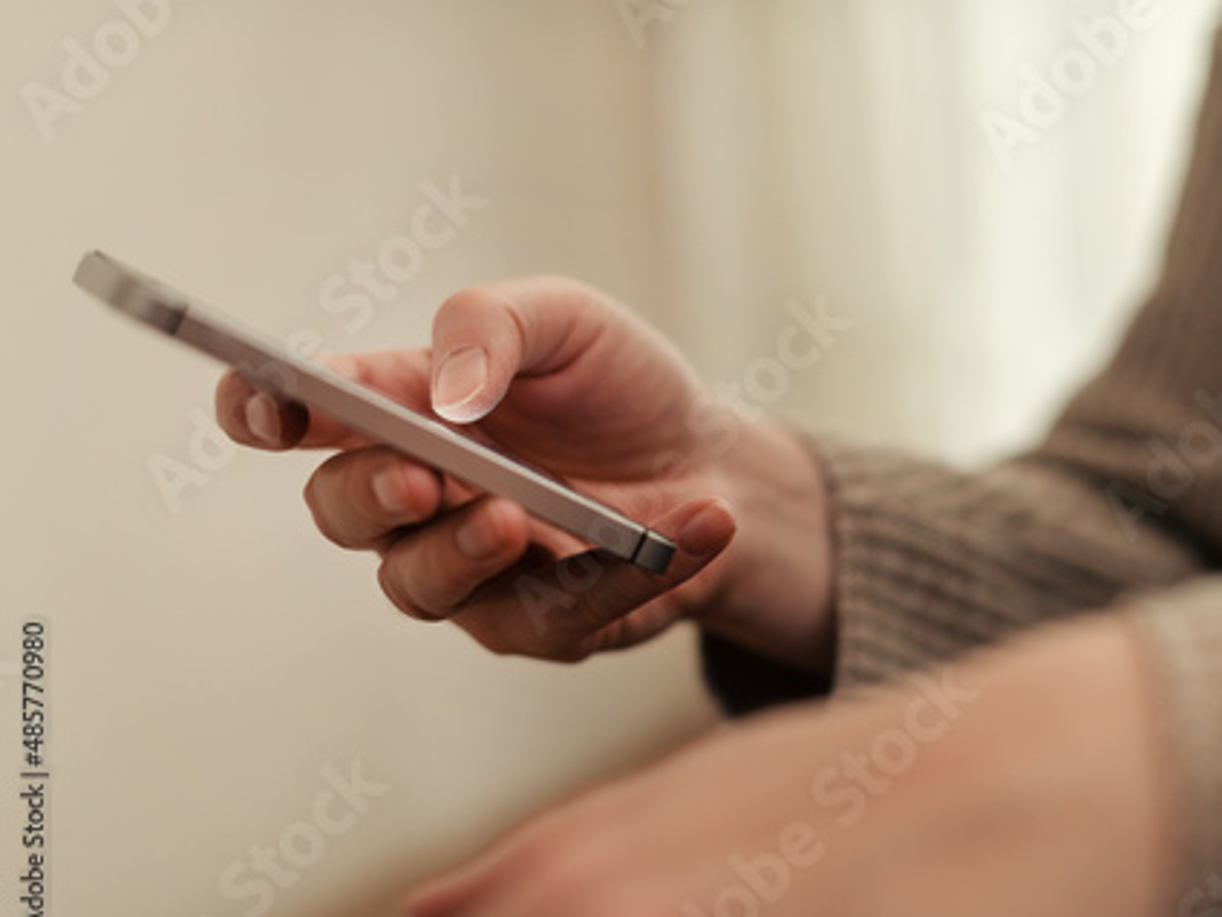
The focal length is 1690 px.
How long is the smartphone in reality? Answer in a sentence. The real-world length of the smartphone comes to approximately 128 millimeters.
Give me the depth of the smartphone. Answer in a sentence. The range from the camera to the smartphone is 329 millimeters.
